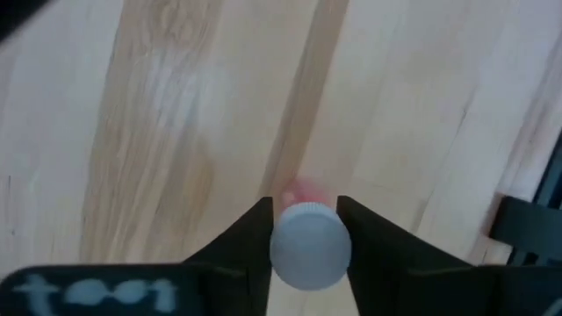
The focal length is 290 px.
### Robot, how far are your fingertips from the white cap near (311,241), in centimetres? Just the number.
2.5

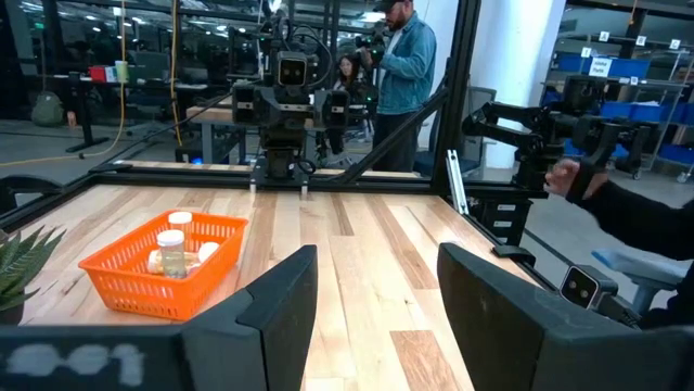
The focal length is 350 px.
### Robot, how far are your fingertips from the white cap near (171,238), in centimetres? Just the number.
32.8

